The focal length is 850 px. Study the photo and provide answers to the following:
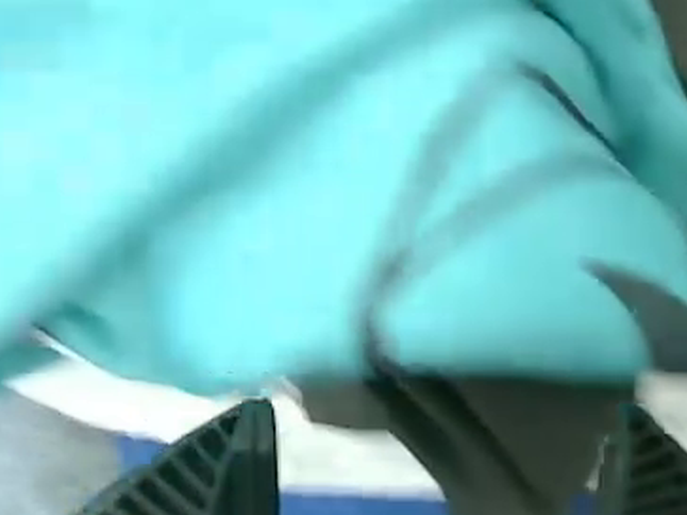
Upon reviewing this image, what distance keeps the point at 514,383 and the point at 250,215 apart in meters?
0.063

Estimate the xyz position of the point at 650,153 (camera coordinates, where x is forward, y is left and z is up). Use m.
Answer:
(0.188, -0.067, 0.023)

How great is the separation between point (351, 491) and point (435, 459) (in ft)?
0.185

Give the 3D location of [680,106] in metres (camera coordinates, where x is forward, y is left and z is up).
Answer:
(0.190, -0.074, 0.033)

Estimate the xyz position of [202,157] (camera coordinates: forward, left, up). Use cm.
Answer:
(17.7, 2.9, 2.1)

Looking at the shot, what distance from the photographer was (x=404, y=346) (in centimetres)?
15.2

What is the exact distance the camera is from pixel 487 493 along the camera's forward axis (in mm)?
157

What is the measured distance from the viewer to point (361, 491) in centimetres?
21.2

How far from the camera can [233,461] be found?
115 millimetres

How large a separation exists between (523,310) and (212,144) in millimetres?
73

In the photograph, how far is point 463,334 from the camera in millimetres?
148

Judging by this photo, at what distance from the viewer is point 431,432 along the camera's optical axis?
0.163 m

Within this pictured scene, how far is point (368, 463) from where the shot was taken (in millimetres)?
206

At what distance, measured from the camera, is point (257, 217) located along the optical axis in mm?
174

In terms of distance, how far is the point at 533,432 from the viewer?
15.2 cm
